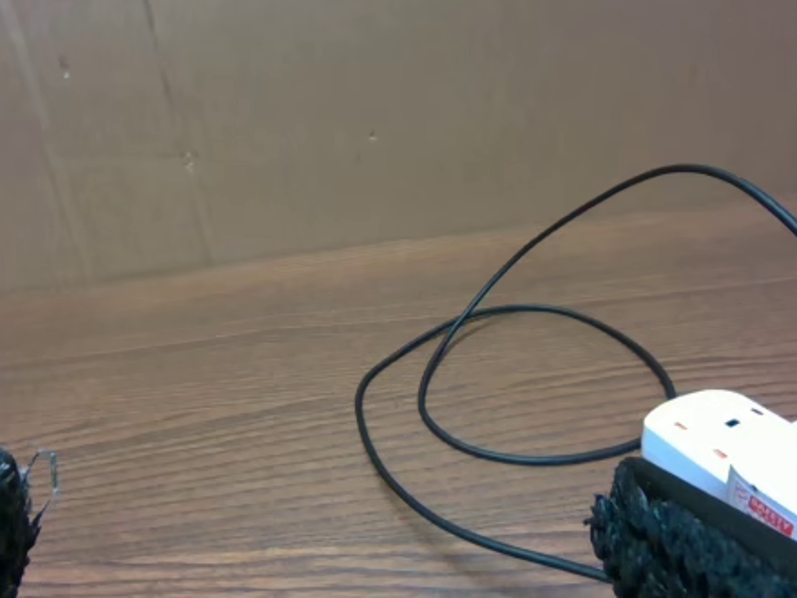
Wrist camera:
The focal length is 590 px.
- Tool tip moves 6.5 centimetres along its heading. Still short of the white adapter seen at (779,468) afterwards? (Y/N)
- Y
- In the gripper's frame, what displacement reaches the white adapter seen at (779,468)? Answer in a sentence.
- In the gripper's frame, the offset from the fingertips to the white adapter seen at (779,468) is 188 millimetres right, 105 millimetres down and 116 millimetres forward.
